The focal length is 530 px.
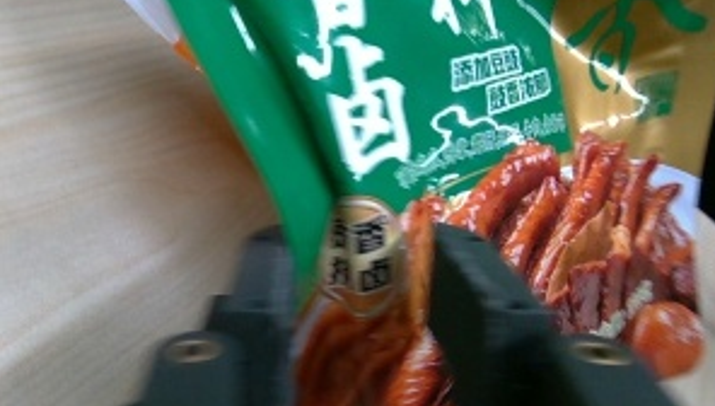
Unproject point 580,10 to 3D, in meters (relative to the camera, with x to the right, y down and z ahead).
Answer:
(0.061, -0.052, 0.152)

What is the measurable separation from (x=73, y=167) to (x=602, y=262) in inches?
6.03

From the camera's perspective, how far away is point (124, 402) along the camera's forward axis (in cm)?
12.4

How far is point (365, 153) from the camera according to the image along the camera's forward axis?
9.7 cm

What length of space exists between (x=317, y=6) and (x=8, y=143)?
11.6 centimetres

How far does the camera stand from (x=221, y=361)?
63 mm

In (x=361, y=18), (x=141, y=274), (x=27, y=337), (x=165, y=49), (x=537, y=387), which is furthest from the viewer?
(x=165, y=49)

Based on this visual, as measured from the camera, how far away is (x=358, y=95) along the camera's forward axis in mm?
96

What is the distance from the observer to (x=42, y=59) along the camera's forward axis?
178 mm

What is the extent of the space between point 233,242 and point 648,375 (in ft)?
0.428

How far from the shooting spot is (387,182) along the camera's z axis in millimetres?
100

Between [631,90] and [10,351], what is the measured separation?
18.1cm

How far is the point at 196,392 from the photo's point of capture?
5.7 cm

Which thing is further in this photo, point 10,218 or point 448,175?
point 10,218

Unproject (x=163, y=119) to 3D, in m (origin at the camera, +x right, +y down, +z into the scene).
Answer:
(-0.071, -0.030, 0.189)

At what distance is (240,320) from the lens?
7.3 centimetres

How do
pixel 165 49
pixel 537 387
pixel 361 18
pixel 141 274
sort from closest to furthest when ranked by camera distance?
pixel 537 387, pixel 361 18, pixel 141 274, pixel 165 49

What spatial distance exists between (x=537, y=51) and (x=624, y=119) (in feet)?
0.153

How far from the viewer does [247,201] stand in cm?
18.5

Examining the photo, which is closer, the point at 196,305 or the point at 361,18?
the point at 361,18

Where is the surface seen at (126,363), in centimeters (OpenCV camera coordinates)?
(-6.0, 4.2, 13.0)

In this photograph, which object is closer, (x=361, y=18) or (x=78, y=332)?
(x=361, y=18)
